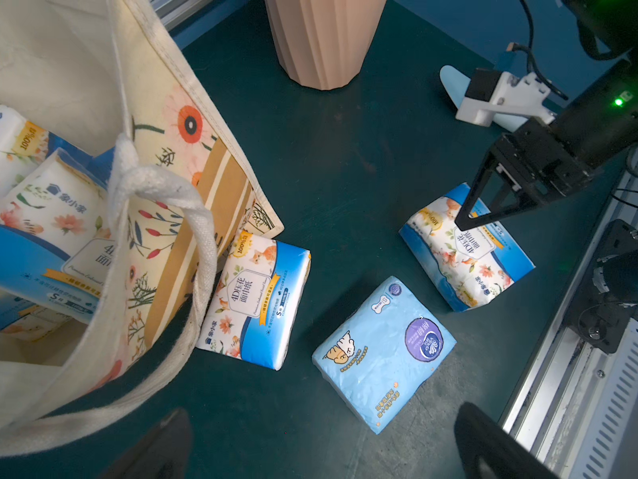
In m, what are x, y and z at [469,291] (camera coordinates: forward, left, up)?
(0.313, -0.177, -0.058)

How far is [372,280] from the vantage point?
0.372 meters

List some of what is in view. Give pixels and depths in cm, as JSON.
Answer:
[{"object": "pale blue scoop", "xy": [451, 79], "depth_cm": 48.7}]

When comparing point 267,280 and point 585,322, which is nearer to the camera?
point 267,280

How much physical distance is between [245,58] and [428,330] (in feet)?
1.662

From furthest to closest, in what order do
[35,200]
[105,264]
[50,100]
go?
[50,100]
[105,264]
[35,200]

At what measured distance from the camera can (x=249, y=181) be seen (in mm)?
284

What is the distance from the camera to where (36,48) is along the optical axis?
234mm

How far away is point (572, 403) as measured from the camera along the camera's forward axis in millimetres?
336

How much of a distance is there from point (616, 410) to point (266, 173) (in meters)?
0.563

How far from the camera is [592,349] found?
0.361 meters

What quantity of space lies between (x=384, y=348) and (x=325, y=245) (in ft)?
0.507

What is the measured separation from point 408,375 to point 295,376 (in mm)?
134

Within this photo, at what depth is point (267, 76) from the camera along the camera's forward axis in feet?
1.569

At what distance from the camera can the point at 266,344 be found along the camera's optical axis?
0.269 meters

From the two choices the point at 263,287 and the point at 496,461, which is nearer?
the point at 496,461

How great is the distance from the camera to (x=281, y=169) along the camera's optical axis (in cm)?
41.9

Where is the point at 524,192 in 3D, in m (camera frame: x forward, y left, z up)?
(0.239, -0.183, 0.038)
